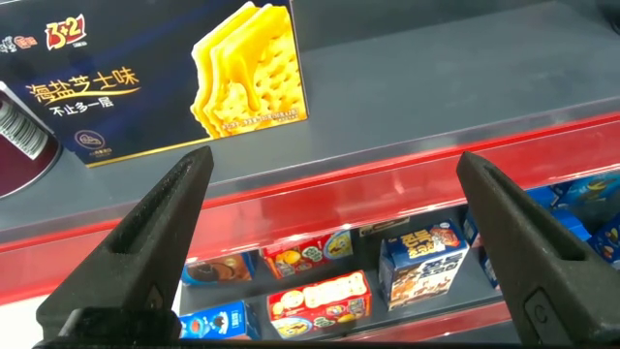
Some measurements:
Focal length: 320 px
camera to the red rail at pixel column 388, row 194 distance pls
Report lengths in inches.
8.5in

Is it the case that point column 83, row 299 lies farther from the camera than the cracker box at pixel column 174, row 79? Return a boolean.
false

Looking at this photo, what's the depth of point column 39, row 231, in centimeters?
19.5cm

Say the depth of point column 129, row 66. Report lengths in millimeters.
171mm

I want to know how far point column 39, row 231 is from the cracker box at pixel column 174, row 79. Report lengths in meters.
0.129m

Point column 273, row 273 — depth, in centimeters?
54.3cm

